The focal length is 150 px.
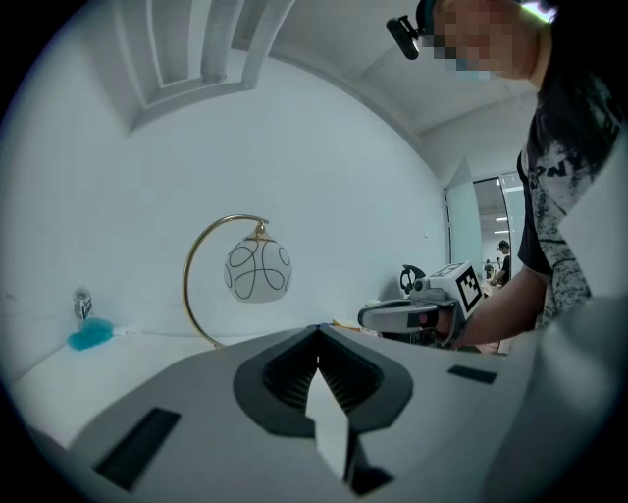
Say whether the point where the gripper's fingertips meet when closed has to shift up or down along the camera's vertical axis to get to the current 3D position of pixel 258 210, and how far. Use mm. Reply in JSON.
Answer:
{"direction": "up", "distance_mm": 223}

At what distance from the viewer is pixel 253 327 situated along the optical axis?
1.815ft

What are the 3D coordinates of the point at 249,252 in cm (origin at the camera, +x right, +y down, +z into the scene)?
(-10.7, 0.2, 23.4)

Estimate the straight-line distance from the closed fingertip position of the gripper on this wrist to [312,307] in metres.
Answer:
0.614

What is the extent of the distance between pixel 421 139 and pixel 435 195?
4.257 feet

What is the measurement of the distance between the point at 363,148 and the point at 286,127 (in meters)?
0.578

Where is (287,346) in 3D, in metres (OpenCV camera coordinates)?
(-0.014, 0.051, 0.071)

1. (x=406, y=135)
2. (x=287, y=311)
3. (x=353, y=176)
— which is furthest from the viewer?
(x=406, y=135)

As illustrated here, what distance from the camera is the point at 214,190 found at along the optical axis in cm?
49.5

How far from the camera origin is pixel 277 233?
61.6 cm

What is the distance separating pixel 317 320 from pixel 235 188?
27.93 inches

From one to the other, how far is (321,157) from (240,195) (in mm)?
481

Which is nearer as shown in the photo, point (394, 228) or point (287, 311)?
point (287, 311)

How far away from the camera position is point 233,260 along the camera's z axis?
0.235 m

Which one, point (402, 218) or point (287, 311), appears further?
point (402, 218)

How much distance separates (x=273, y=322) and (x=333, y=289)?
333 millimetres

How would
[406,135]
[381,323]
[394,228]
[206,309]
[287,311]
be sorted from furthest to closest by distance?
[406,135]
[394,228]
[287,311]
[206,309]
[381,323]

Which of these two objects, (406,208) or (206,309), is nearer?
(206,309)

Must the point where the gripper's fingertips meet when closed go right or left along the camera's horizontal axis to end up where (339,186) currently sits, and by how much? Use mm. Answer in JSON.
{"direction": "right", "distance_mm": 130}

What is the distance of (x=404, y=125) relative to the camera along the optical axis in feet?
5.422

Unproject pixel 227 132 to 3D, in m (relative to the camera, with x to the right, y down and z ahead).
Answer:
(-0.393, -0.540, 0.502)

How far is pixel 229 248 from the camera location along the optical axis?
52.6 cm

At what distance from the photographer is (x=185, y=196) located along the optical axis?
17.39 inches

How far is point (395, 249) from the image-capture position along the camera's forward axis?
1.031 m

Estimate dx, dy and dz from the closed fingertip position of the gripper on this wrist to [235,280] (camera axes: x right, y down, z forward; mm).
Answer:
(-140, -5, 117)

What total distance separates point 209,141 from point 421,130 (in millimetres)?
3070

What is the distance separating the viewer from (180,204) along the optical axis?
1.417 ft
